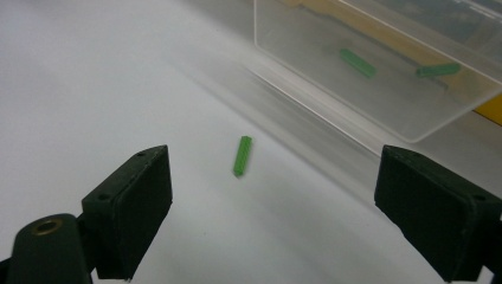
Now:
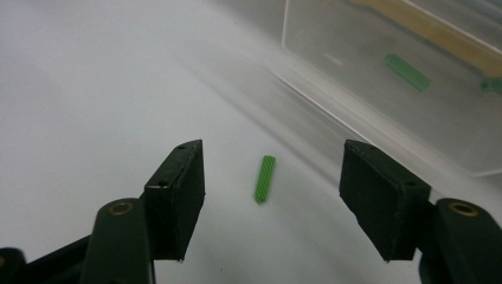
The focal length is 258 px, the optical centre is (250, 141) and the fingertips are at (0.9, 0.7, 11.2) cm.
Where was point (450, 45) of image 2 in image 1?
[390, 41]
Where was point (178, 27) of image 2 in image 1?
[168, 33]
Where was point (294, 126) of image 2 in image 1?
[268, 112]
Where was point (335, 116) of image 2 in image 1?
[303, 104]
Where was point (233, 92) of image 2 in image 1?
[215, 86]
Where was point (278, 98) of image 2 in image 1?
[254, 90]
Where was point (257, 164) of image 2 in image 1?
[236, 144]
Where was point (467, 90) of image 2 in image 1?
[405, 76]
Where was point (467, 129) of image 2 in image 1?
[406, 107]
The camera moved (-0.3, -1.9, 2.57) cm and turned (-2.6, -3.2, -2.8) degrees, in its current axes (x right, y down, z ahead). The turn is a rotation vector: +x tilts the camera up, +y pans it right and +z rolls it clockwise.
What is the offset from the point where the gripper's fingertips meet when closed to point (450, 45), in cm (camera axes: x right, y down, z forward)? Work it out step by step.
In image 1: (390, 41)
Lens distortion: small
Corrected for the turn = (390, 41) rotated by (2.6, 3.2, 2.8) degrees = (417, 31)
Parallax in x = 417 − 450 = -33 px
Pixels from centre = 417 − 250 = 167 px
Depth = (focal length × move right − pixels from centre × move ahead) / parallax = (258 × (-0.3) − 167 × 2.57) / (-33) = (-77.4 − 429.19) / (-33) = -506.59 / (-33) = 15.4 cm
Right of the camera ≈ 12.1 cm
Down from the camera ≈ -5.8 cm
From the fingertips = (right, down, depth) − fingertips = (12.1, -5.8, 15.4) − (0.9, 0.7, 11.2) = (11.2, -6.5, 4.2) cm
Between the fingers? no
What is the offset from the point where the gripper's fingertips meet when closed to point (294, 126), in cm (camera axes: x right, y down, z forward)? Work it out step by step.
In image 1: (268, 112)
Lens distortion: small
Corrected for the turn = (268, 112) rotated by (2.6, 3.2, 2.8) degrees = (284, 101)
Parallax in y = 101 − 126 = -25 px
Pixels from centre = 101 − 141 = -40 px
Depth = (focal length × move down − pixels from centre × move ahead) / parallax = (258 × (-1.9) − (-40) × 2.57) / (-25) = (-490.2 − (-102.8)) / (-25) = -387.4 / (-25) = 15.5 cm
Right of the camera = (x − centre x) × depth / focal length = (294 − 250) × 15.5 / 258 = 2.6 cm
Down from the camera = (y − centre y) × depth / focal length = (126 − 141) × 15.5 / 258 = -0.9 cm
From the fingertips = (right, down, depth) − fingertips = (2.6, -0.9, 15.5) − (0.9, 0.7, 11.2) = (1.7, -1.6, 4.3) cm
Between the fingers? no
